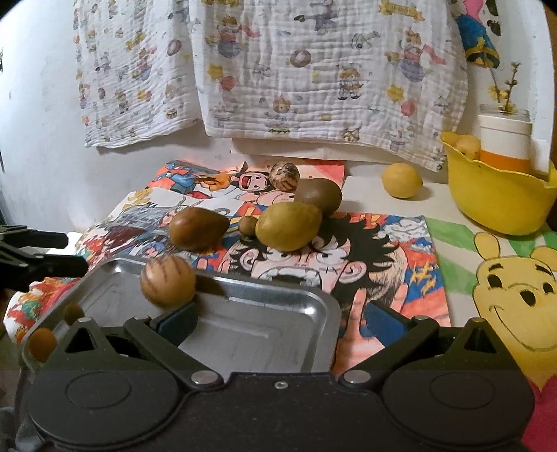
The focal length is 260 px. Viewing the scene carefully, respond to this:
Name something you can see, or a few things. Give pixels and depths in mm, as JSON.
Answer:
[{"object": "yellow lemon-like fruit", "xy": [402, 180], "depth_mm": 351}, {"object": "green-yellow fruit", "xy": [288, 226], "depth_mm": 262}, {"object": "brown oval fruit", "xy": [197, 229], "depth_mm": 289}, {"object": "darker brown fruit", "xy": [318, 195], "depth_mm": 325}, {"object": "metal tray", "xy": [243, 323], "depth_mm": 211}, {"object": "yellow bowl", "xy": [498, 205], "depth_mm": 232}]

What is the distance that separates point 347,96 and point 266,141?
171 millimetres

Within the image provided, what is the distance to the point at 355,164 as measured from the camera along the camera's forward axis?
45.3cm

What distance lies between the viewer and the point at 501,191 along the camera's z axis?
0.22 metres

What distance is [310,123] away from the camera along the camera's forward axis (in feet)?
1.36

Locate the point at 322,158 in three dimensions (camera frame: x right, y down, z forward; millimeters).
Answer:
(73, -147, 451)

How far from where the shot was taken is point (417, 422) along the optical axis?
3.7 centimetres

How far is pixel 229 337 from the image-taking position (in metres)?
0.20

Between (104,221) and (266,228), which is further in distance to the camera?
(104,221)

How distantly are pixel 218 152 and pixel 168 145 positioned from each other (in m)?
0.15

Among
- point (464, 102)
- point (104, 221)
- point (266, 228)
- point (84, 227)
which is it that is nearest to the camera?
point (266, 228)

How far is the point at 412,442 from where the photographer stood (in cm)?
3.3

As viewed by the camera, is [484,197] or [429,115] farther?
[429,115]

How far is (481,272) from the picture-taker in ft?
0.71

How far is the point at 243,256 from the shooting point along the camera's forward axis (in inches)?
11.54

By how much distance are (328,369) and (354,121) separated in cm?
37.4

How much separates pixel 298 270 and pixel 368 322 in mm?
141

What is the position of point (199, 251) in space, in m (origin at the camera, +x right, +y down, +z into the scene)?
(-0.100, 0.014, 0.307)
